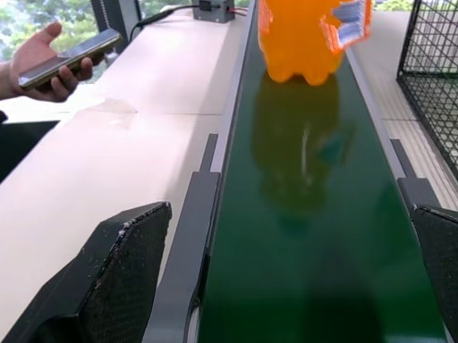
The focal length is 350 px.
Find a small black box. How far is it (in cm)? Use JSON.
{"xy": [213, 5], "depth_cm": 56.0}
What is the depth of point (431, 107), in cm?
36.4
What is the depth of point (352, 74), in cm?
26.1
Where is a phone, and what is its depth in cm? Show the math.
Pixel: (71, 59)
Opposite edges: (19, 86), (120, 34)
Size in pixels = √((120 - 19)² + (86 - 34)²) = 114 px
Physical size ≈ 16.7 cm
Depth = focal length · physical size / size in pixels = 350 · 16.7 / 114 = 51.3 cm
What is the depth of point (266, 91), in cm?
24.2
